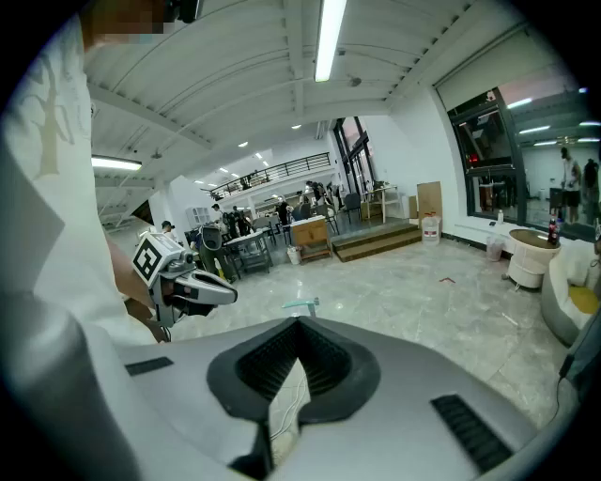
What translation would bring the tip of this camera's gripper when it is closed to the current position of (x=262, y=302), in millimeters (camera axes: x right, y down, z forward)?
(-502, 626, 1584)

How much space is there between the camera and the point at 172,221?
95.20 inches

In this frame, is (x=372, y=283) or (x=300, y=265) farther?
(x=300, y=265)

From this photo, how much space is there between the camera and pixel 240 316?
149.1 centimetres

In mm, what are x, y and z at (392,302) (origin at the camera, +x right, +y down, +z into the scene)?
(804, 486, 1114)

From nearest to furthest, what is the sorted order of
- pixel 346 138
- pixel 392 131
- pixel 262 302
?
pixel 262 302, pixel 392 131, pixel 346 138

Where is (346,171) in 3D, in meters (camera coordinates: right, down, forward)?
(1.918, -3.410, 5.714)

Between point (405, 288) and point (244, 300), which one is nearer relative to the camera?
point (405, 288)

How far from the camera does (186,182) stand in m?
3.353

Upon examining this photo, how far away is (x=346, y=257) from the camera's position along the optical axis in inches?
84.48

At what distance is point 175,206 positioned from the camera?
2522mm

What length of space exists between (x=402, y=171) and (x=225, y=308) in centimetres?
406.1

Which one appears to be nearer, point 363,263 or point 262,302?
point 262,302

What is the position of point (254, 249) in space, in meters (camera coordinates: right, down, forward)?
(-0.942, 0.026, 2.708)

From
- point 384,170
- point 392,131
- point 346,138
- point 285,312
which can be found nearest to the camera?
point 285,312

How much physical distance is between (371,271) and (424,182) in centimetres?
201.4

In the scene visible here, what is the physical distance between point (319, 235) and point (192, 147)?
2.805m

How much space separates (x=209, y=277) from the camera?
0.245 metres

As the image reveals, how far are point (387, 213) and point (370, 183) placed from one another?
964 millimetres

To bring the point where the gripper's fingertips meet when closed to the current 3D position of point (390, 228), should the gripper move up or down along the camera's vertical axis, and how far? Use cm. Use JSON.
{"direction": "up", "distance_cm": 42.7}

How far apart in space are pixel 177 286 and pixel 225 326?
1566 mm

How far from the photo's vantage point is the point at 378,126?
8.225ft

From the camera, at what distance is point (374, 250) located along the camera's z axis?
2.119 meters

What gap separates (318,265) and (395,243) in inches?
52.35

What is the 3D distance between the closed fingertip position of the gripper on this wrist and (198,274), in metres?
0.231

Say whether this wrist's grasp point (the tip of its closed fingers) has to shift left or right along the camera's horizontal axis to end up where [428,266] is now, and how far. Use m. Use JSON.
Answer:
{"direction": "right", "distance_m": 1.515}

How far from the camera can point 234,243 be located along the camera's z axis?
2308mm
